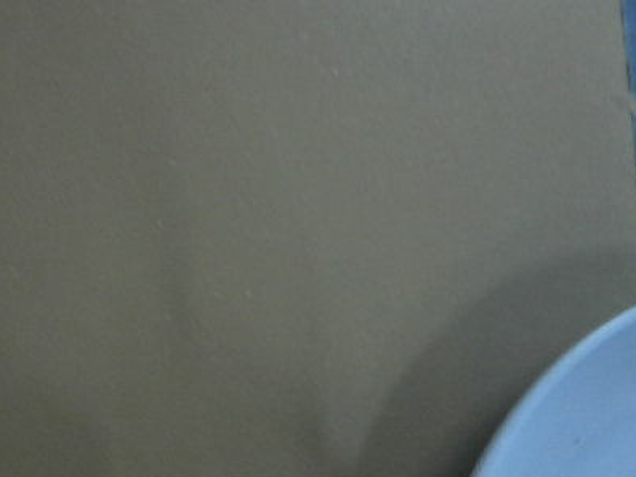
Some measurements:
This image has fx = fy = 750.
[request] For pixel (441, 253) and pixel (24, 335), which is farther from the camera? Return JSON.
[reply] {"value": "pixel (441, 253)"}
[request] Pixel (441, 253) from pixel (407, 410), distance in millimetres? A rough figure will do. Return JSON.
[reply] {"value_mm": 44}
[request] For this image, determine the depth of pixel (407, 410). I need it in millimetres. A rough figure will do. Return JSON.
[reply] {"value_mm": 197}
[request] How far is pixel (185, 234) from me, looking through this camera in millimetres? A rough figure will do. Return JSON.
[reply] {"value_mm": 189}
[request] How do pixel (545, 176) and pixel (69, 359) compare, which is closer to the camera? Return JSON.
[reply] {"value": "pixel (69, 359)"}
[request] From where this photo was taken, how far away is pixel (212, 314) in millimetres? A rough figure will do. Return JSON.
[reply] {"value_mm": 188}
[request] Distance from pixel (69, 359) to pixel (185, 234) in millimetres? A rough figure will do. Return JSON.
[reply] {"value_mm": 41}
